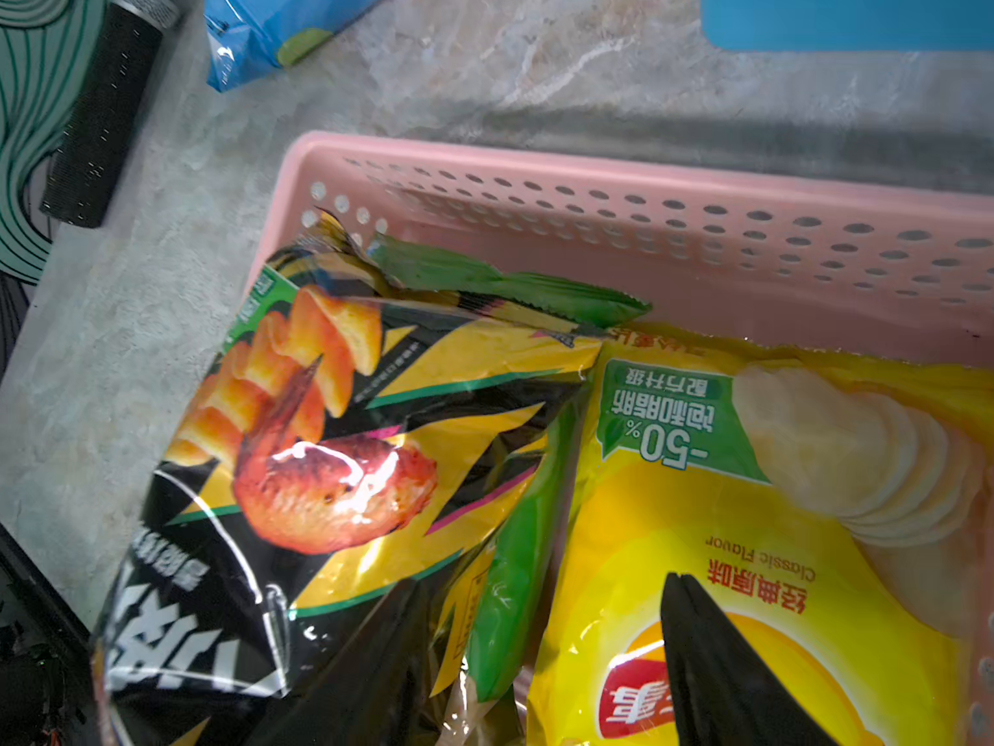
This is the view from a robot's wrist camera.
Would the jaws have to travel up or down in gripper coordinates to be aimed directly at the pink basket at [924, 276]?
Up

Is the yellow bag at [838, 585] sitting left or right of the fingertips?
Right

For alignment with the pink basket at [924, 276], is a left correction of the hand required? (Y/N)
N

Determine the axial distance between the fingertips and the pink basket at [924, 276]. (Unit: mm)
About 87 millimetres

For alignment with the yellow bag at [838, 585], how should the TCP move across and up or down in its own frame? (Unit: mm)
Right: 86 millimetres, then down: 24 millimetres

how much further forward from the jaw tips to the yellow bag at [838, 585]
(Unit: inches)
About 0.9 inches

